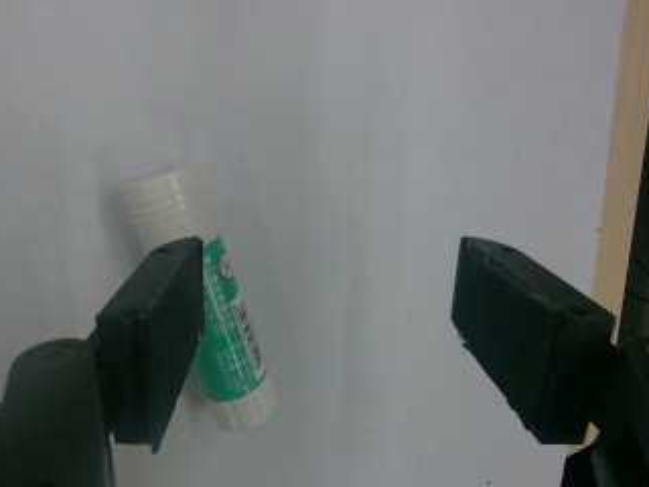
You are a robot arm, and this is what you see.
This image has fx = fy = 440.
[request] Is point (248, 270) or is point (317, 402) the farther one from the camera?
[reply] point (317, 402)
[request] Would you say point (400, 441) lies more than 10 cm from where the camera is? Answer yes or no.
[reply] yes
[request] Q: distance between point (191, 47) and point (317, 402)? No need to be exact.
[reply] 16 cm
[request] the depth at point (554, 238)? No need to be exact.
[reply] 28 cm
